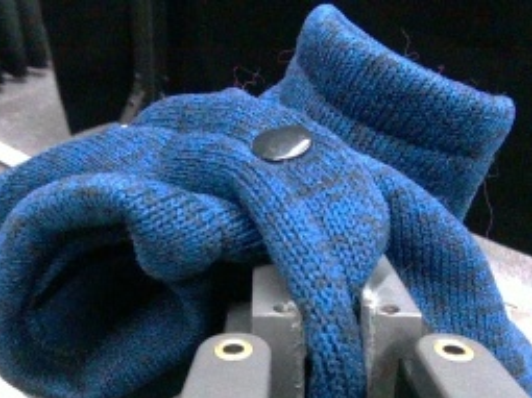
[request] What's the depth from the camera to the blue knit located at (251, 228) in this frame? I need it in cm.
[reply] 9.2 centimeters
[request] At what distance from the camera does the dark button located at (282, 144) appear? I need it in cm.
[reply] 9.5 centimeters
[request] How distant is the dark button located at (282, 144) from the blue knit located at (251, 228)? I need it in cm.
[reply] 1.9 centimeters
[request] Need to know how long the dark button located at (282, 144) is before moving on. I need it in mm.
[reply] 13 millimeters
